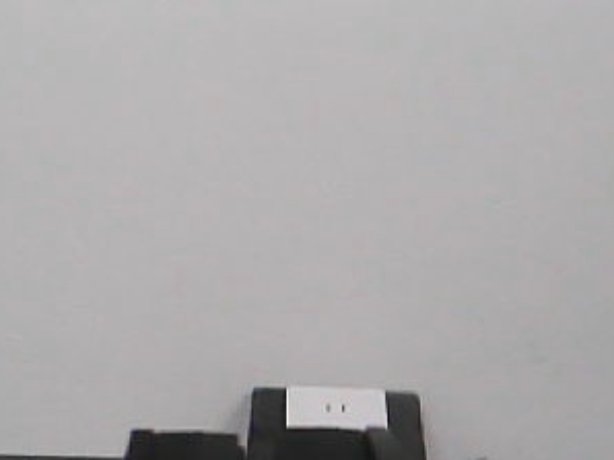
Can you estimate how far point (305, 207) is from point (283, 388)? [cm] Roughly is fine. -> 16 cm
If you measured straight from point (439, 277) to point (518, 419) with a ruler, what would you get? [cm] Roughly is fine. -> 14 cm
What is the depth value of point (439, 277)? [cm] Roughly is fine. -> 89 cm
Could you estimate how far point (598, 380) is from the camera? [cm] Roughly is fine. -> 90 cm
